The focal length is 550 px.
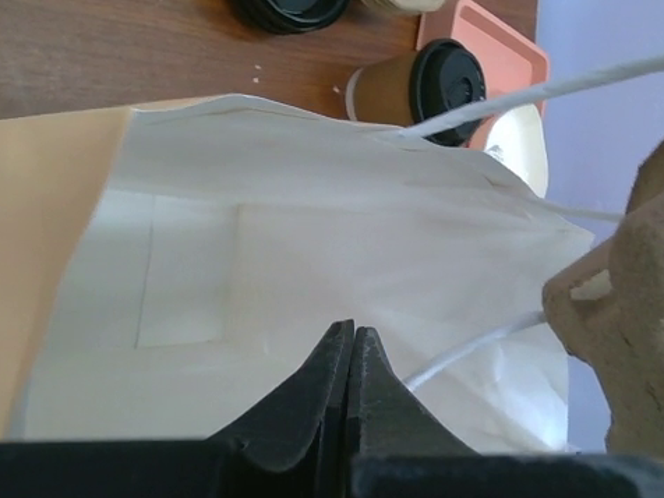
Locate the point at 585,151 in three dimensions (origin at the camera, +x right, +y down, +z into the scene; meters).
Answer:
(0.361, -0.140, 0.743)

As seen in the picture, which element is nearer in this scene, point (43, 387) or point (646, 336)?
point (646, 336)

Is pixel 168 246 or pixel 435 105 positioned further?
pixel 435 105

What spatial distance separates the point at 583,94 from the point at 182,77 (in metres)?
0.59

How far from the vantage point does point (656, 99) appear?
26.39 inches

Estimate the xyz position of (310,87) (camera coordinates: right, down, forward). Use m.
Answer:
(-0.017, -0.135, 0.455)

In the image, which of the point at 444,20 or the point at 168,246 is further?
the point at 444,20

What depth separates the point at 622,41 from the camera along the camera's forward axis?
2.281ft

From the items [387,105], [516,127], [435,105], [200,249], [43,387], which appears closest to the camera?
[43,387]

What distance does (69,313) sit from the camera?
13.65 inches

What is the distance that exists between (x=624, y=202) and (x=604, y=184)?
3.7 cm

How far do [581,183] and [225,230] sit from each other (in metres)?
0.57

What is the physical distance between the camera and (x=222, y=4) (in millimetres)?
391

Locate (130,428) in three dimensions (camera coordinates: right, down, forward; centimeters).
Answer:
(-12.6, 11.3, 35.4)

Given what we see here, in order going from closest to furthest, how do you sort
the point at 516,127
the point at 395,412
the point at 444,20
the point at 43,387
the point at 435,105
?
the point at 395,412 → the point at 43,387 → the point at 435,105 → the point at 444,20 → the point at 516,127

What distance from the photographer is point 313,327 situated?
1.230 ft

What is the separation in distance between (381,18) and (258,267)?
0.904ft

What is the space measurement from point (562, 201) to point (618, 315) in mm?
733

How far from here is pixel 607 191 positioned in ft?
2.38

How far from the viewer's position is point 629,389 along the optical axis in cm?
10.4

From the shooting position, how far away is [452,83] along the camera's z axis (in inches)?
16.51

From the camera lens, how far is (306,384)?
0.10 metres

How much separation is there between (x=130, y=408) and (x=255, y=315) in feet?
0.32
